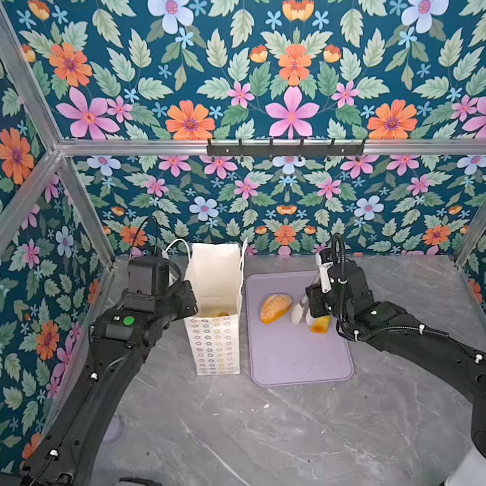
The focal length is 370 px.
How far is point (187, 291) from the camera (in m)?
0.694
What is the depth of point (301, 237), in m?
1.213
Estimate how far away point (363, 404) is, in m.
0.921
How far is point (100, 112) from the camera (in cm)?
89.5
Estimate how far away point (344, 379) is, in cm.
94.6
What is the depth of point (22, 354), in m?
0.866
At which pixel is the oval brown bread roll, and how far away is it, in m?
(274, 306), 1.041 m
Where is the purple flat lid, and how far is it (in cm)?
(115, 428), 86.0 cm
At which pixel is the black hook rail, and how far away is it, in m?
(240, 150), 0.937 m
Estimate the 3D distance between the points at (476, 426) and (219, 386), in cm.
61.1
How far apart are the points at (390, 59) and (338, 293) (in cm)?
53.8
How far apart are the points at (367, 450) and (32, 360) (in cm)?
83.2
